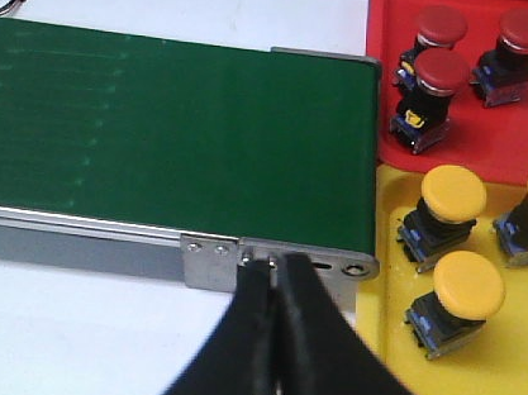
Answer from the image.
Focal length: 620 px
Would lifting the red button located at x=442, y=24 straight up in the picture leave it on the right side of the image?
yes
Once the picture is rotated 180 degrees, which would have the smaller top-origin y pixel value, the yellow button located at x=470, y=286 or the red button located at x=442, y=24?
the yellow button
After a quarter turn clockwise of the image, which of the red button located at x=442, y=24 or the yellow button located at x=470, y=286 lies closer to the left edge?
the yellow button
